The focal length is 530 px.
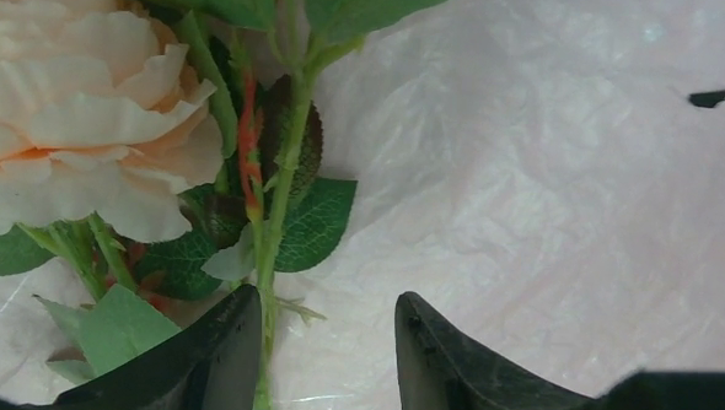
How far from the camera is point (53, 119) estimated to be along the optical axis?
0.309 feet

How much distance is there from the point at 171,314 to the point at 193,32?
0.088 m

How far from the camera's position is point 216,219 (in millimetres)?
147

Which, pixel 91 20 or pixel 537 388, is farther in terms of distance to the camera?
pixel 91 20

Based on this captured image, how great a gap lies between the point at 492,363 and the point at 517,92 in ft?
0.335

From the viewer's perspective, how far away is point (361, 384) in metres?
0.208

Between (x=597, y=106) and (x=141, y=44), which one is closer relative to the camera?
(x=141, y=44)

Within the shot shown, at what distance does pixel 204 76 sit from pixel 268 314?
0.298 feet

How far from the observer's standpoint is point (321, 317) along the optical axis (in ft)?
0.630

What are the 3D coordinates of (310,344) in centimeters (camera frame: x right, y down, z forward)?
(-2.0, 5.2, 19.6)

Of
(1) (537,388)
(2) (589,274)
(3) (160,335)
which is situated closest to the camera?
(1) (537,388)

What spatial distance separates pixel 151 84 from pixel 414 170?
90 millimetres

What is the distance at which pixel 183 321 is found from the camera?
6.38 inches

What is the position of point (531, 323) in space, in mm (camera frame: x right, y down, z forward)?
(65, 46, 207)

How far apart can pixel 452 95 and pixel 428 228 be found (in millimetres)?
46

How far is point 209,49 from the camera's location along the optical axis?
12.3cm

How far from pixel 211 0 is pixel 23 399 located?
172 mm

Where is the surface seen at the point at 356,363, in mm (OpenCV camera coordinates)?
(-2, 62, 203)

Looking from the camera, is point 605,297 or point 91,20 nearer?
point 91,20

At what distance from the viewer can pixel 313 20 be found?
0.116m

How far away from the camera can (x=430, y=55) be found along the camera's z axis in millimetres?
157

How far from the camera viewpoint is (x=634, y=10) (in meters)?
0.160

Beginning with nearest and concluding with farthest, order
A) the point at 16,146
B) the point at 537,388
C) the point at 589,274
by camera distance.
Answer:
the point at 537,388, the point at 16,146, the point at 589,274
